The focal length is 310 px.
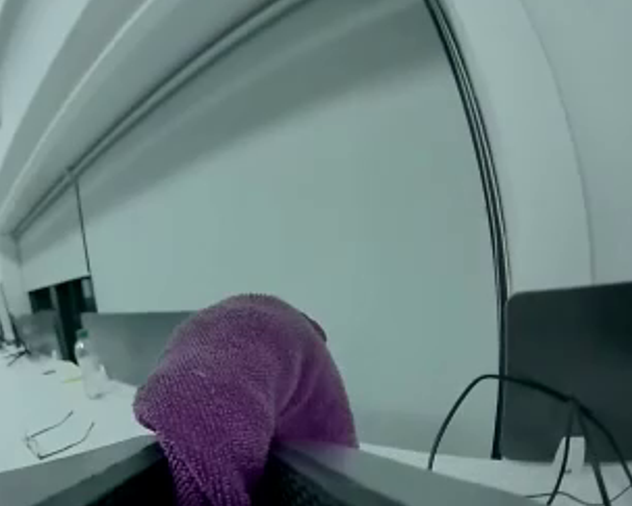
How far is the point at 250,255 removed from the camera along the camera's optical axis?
0.893 meters

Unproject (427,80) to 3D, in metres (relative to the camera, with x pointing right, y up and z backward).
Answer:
(0.251, 0.363, -0.651)

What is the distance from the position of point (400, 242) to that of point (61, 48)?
128.5cm

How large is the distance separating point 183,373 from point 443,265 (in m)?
0.672

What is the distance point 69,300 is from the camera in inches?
67.83

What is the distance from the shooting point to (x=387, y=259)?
73.0cm

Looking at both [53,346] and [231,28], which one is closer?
[231,28]

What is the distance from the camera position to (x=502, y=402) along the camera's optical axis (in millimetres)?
636

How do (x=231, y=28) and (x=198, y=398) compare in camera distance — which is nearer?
(x=198, y=398)

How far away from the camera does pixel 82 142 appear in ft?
3.755

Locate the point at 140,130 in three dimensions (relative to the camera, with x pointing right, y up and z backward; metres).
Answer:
(-0.666, 0.505, -1.070)

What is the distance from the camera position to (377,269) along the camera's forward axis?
29.24 inches

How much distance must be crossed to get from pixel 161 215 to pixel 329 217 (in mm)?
657

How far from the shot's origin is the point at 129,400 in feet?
2.359

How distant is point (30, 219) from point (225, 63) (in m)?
2.106

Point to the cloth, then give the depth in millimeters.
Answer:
(248, 419), 83 millimeters

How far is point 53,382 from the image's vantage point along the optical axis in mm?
847

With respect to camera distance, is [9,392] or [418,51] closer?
[418,51]
